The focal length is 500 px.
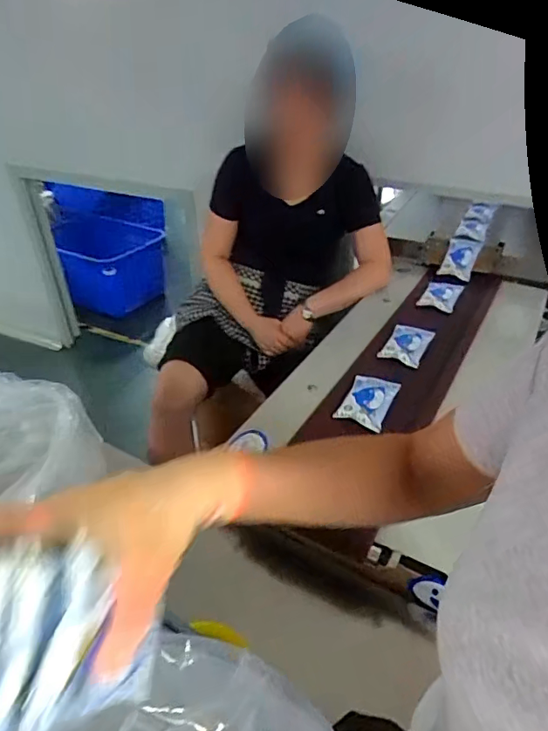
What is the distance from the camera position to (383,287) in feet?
4.144

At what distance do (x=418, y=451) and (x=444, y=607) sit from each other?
14.3 cm

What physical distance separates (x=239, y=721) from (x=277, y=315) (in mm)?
1155

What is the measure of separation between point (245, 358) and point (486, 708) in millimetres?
1260

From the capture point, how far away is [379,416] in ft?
2.882

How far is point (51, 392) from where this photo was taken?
956 mm

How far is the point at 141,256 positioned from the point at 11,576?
8.980 ft

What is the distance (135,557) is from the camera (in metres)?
0.274

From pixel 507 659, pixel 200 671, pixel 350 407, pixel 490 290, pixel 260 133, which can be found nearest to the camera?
pixel 507 659

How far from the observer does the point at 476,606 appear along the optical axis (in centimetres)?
24.2

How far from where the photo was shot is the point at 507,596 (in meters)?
0.229

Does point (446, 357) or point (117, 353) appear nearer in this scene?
point (446, 357)

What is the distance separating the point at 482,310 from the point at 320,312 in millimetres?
399

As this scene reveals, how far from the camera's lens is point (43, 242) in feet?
8.522

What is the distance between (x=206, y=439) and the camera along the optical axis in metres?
1.456

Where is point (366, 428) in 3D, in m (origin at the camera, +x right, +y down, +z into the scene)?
(0.163, 0.112, 0.880)

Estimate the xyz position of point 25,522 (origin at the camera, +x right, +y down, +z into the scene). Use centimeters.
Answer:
(-13.3, 8.4, 26.7)

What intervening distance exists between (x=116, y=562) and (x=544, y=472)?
225 millimetres

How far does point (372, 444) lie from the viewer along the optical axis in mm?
402

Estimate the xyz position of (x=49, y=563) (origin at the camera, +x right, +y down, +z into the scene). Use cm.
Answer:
(-10.7, 9.5, 23.8)

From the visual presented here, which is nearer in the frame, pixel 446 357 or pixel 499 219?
pixel 446 357

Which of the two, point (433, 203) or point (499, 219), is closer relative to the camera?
point (499, 219)

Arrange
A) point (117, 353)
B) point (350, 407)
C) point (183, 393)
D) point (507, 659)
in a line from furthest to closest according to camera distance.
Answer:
point (117, 353)
point (183, 393)
point (350, 407)
point (507, 659)
